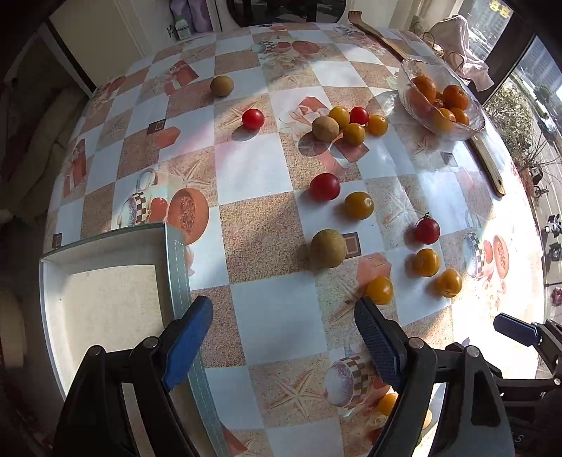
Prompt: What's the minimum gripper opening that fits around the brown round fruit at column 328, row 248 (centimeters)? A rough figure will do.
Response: 3 cm

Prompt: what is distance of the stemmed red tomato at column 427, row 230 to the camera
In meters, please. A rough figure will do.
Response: 0.15 m

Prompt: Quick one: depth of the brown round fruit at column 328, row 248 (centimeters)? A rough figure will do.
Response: 14 cm

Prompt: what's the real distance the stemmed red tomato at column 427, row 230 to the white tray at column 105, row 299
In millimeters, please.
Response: 304 mm

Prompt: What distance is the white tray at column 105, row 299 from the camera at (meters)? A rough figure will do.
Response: 0.16 m

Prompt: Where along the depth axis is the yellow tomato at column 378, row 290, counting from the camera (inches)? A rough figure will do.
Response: 6 in

